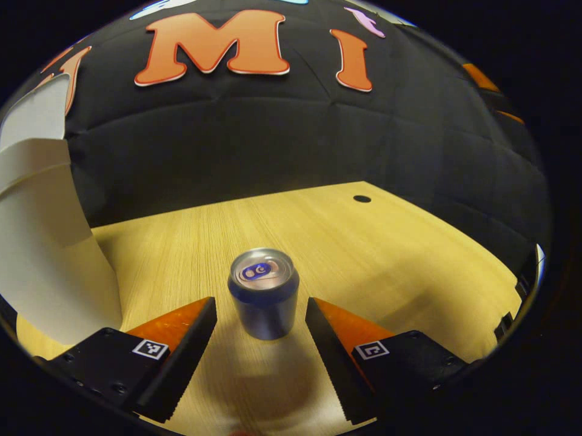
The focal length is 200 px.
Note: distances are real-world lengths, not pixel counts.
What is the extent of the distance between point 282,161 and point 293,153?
0.043 m

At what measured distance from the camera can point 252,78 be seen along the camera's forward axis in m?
0.344

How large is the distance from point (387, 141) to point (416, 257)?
0.556 m

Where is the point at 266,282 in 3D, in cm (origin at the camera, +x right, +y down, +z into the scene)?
(-1.7, 5.4, 13.5)

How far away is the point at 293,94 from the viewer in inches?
15.89

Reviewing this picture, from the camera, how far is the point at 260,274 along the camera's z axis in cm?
14.1

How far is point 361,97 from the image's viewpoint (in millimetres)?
490

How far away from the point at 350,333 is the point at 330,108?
22.90 inches

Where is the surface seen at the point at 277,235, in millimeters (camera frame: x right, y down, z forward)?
(-26, 40, 376)

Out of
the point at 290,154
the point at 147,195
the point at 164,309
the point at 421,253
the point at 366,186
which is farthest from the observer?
the point at 366,186

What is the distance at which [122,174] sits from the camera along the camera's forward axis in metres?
0.329

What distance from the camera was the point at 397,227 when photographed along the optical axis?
400 mm

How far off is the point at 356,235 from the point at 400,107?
0.665 m

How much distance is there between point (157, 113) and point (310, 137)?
40.1 centimetres

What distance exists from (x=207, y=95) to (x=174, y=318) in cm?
47.2

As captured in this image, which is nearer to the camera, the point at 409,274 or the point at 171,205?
the point at 409,274

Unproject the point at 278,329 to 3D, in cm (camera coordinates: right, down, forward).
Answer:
(-0.7, 12.7, 16.5)

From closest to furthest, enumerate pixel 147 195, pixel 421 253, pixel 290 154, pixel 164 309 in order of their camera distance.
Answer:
1. pixel 164 309
2. pixel 421 253
3. pixel 147 195
4. pixel 290 154

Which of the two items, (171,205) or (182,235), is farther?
(171,205)

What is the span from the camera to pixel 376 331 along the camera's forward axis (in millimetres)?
88

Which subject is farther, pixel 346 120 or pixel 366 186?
pixel 366 186

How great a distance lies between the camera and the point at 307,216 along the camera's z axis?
1.471 ft

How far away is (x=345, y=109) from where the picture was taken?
0.495m
